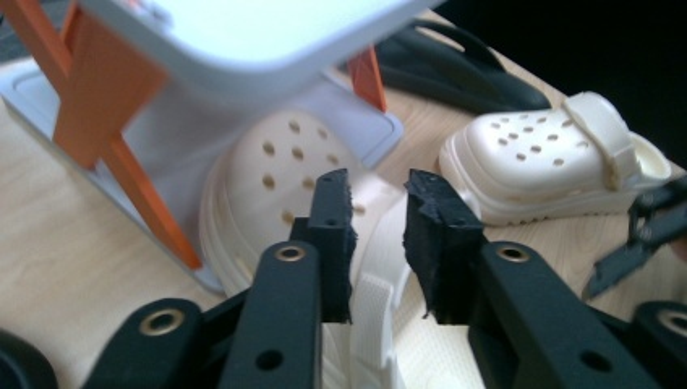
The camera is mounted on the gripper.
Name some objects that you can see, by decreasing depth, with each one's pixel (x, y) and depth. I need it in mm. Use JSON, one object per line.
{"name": "black slipper", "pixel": [473, 80], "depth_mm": 386}
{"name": "cream clog shoe", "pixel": [577, 158], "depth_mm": 292}
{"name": "white orange shoe rack", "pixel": [143, 96], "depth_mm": 127}

